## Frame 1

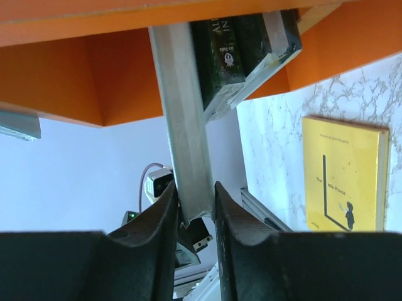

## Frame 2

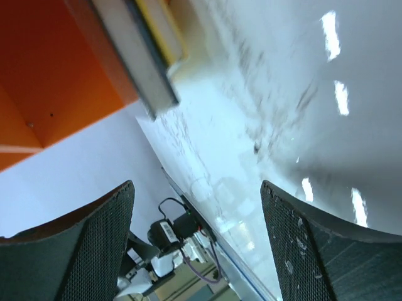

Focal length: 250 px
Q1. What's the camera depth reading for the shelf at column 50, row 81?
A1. I'd estimate 14.5 inches.

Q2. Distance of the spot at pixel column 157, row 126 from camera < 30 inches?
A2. Yes

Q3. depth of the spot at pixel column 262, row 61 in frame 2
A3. The depth is 4.4 inches.

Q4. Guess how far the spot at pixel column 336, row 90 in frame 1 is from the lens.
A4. 13.5 inches.

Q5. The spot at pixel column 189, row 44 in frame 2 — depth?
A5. The spot at pixel column 189, row 44 in frame 2 sits about 6.6 inches away.

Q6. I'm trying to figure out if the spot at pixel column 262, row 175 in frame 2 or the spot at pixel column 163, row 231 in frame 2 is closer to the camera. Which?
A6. The spot at pixel column 262, row 175 in frame 2 is nearer.

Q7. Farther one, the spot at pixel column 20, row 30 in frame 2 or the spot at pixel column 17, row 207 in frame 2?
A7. That's the spot at pixel column 17, row 207 in frame 2.

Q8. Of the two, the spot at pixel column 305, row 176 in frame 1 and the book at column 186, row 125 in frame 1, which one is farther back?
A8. The spot at pixel column 305, row 176 in frame 1 is further.

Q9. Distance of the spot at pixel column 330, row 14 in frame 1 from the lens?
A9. Its depth is about 12.3 inches.

